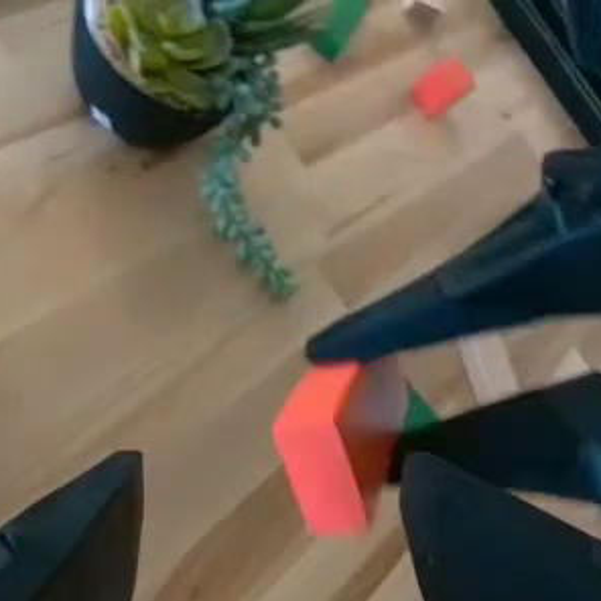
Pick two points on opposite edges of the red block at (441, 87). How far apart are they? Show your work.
True size: about 4.9 cm
Edge pixels: (420, 109), (464, 65)
Size in pixels = sqrt((464 - 420)^2 + (109 - 65)^2) = 62 px
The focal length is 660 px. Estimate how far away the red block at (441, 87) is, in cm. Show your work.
Depth = focal length * true size / size in pixels = 660 * 4.9 / 62 = 52.2 cm
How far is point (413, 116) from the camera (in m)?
0.51
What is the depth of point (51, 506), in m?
0.08
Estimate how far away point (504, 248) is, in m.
0.14
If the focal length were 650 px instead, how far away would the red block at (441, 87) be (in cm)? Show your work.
Depth = focal length * true size / size in pixels = 650 * 4.9 / 62 = 51.4 cm
